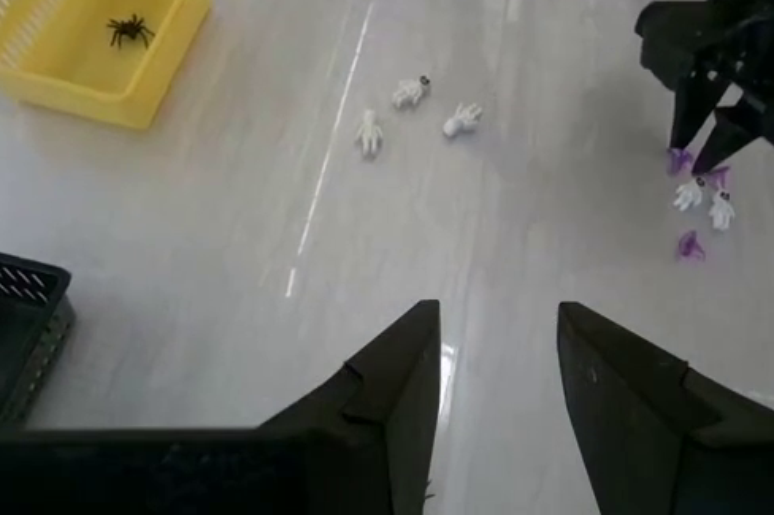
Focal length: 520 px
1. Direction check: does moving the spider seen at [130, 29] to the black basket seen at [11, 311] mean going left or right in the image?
Left.
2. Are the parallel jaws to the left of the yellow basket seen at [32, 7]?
No.
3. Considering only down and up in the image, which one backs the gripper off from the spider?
Down.
